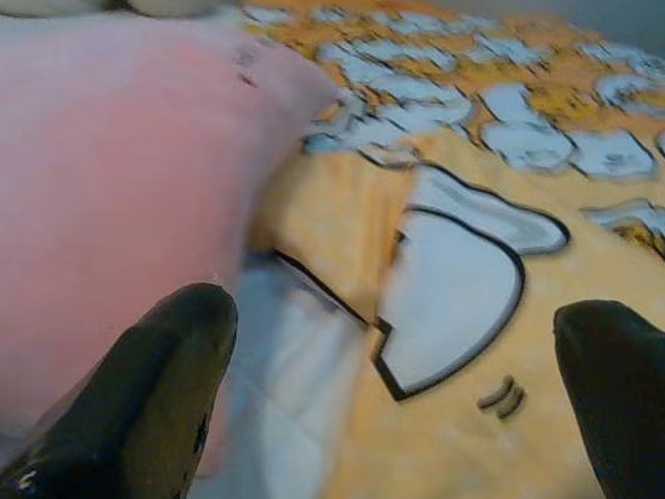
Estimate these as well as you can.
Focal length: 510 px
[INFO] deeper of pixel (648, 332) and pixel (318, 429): Pixel (318, 429).
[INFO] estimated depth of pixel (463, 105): 63.6 cm.
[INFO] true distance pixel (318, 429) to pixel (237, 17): 97.5 cm.
